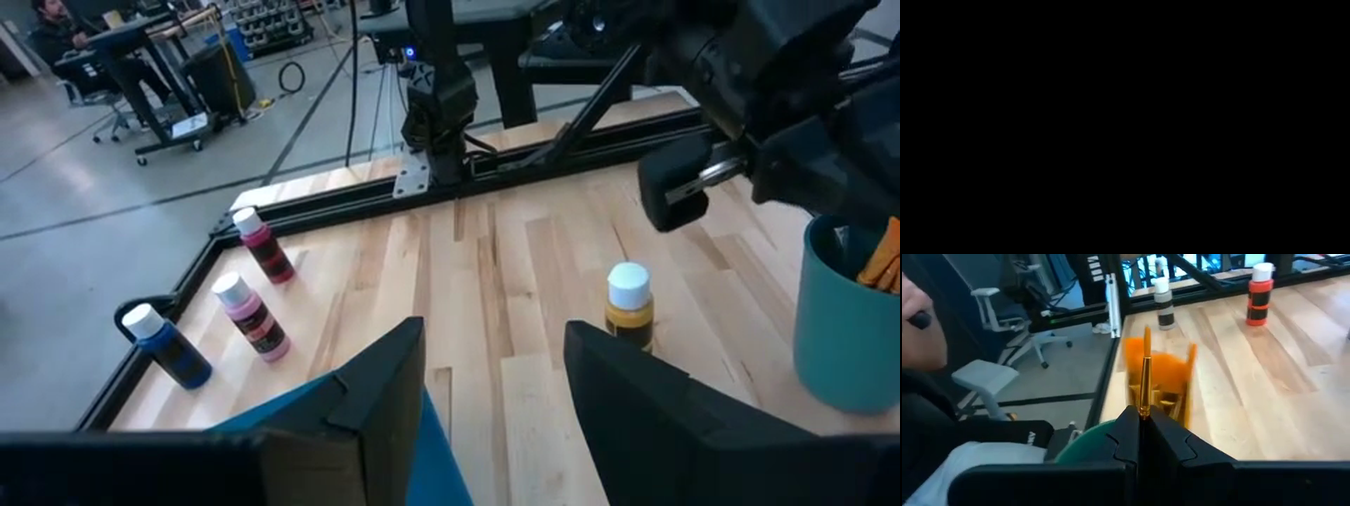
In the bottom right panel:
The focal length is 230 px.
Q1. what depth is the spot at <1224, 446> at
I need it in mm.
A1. 244 millimetres

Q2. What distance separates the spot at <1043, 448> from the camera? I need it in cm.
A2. 61.6 centimetres

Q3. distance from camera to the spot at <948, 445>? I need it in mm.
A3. 642 millimetres

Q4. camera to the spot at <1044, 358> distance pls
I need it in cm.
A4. 228.7 centimetres

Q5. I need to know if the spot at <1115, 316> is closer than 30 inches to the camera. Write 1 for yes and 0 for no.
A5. 1

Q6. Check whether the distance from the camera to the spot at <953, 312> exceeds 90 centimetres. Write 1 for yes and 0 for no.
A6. 1

